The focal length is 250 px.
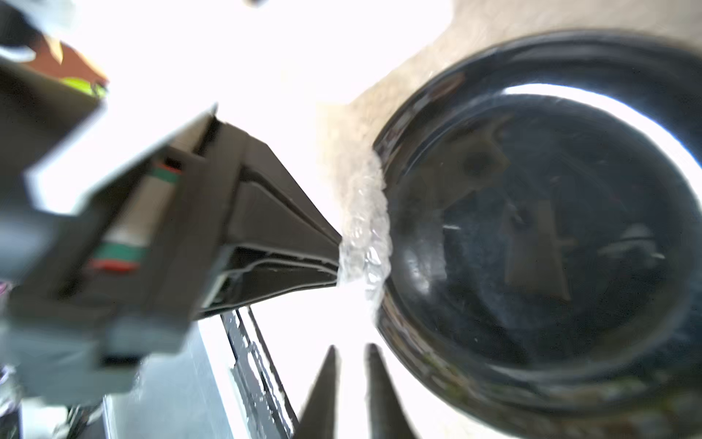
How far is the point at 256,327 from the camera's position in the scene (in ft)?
0.762

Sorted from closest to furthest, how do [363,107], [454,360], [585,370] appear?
[585,370], [454,360], [363,107]

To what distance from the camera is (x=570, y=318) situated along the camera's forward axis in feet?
0.320

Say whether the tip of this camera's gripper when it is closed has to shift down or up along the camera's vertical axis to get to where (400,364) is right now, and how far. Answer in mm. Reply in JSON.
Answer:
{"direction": "down", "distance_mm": 25}

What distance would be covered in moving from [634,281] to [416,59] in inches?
5.45

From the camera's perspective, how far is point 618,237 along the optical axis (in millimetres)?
91

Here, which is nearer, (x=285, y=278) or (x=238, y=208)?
(x=238, y=208)

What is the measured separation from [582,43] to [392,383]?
0.436ft

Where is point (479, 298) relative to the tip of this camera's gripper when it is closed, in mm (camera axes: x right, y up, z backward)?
(61, 16, -21)

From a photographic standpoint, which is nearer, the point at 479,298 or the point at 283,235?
the point at 283,235

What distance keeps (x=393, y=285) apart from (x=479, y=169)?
71 millimetres

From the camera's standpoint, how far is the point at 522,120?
0.107m

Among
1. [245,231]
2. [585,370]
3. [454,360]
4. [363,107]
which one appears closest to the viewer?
[245,231]

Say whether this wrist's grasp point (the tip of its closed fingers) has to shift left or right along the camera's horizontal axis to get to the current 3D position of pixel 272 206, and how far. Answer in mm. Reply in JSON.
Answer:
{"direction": "left", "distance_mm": 27}

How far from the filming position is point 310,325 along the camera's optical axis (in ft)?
0.633

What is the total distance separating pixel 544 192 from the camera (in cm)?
10.4

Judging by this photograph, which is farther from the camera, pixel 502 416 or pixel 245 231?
pixel 502 416

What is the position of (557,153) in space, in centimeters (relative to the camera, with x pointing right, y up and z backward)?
(8.6, 2.5, -10.1)

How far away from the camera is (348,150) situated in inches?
6.80

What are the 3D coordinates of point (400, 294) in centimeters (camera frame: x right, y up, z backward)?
(2.9, -3.9, -13.5)

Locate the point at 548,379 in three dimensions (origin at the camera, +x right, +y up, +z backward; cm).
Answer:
(8.1, -6.1, -9.9)

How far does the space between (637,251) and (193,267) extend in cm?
14.3

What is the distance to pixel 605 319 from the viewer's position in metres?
0.092

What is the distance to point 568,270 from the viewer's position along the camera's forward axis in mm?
99

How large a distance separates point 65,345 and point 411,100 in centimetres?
15.0

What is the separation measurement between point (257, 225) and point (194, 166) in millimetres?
23

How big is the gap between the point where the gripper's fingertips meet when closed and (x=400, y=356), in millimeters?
47
